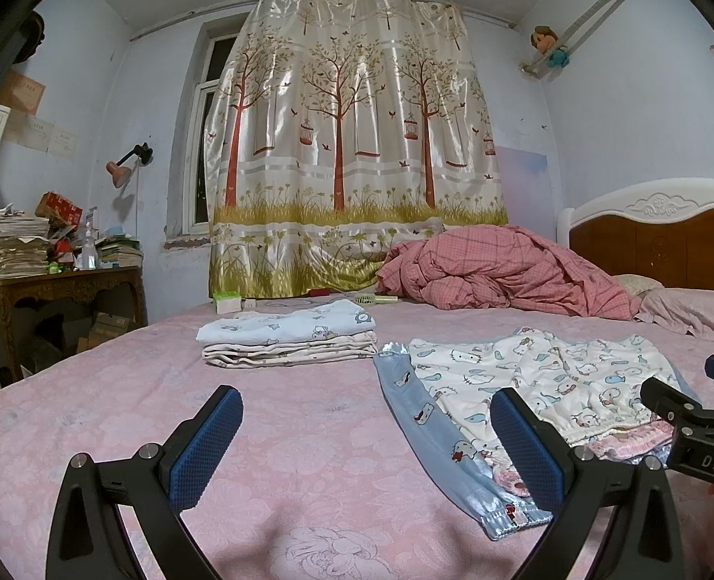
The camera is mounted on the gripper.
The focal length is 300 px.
### What distance separates the spot at pixel (x=232, y=301) from the camera, in m? Format: JSON
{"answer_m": 1.01}

### Measure the straight-line distance from the shiny satin curtain at pixel (x=356, y=165) to the matt embossed pink bedsheet at pixel (x=294, y=453). I need it in m. Format: JSON
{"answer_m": 1.25}

### farther from camera: the spot at pixel (x=150, y=349) than the shiny satin curtain at pixel (x=356, y=165)? Format: JSON
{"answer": false}

### Check if the spot at pixel (x=359, y=195) is closer to camera than the matt embossed pink bedsheet at pixel (x=294, y=453). Format: JSON
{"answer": false}

